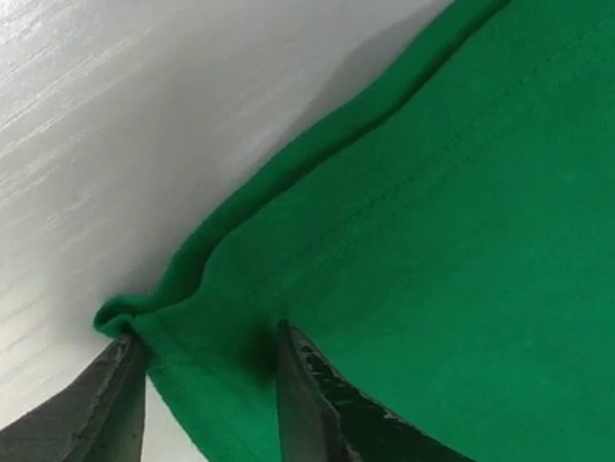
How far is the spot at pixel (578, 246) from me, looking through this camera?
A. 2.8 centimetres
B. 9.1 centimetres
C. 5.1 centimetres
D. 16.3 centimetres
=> D
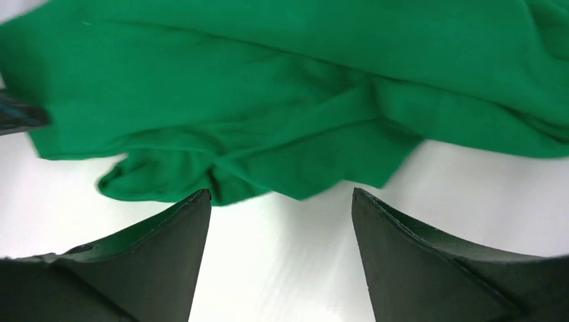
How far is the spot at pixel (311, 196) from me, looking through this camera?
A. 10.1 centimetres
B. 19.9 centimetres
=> B
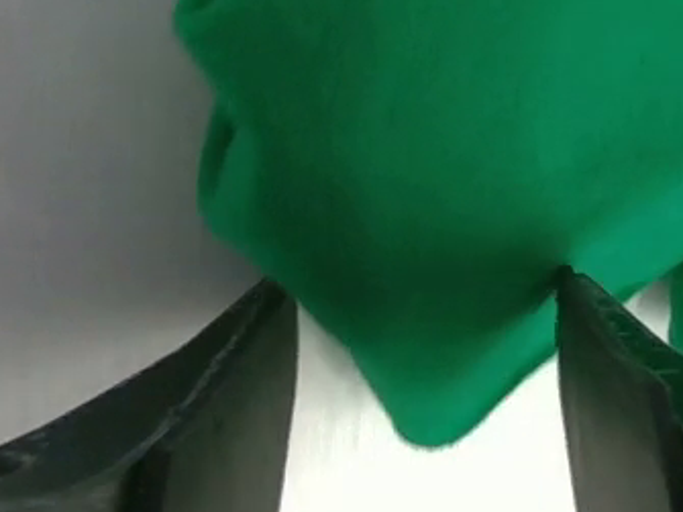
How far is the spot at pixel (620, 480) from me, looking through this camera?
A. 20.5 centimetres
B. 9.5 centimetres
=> B
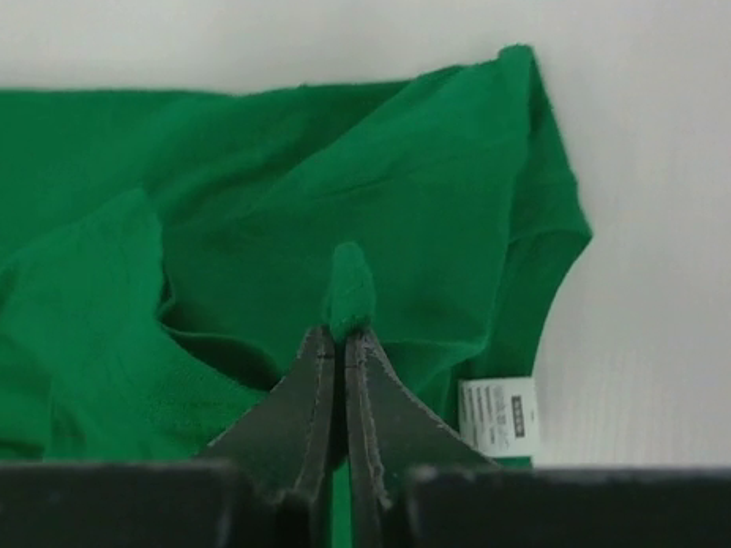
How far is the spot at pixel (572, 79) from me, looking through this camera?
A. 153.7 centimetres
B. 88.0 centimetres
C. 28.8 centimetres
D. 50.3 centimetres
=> C
